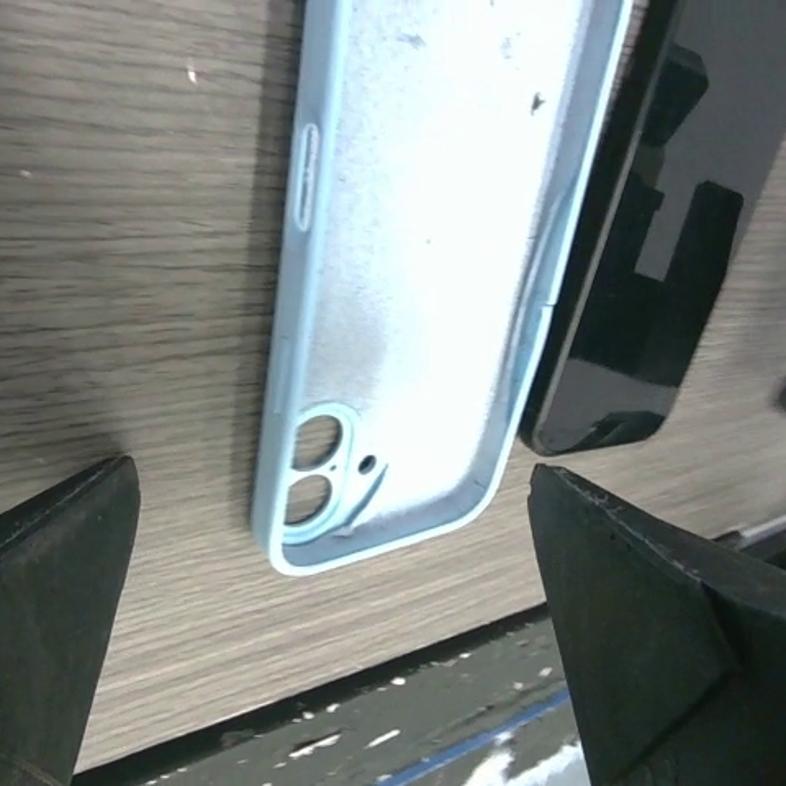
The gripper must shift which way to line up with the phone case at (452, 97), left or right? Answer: right
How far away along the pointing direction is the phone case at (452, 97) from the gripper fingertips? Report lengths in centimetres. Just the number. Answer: 6.1
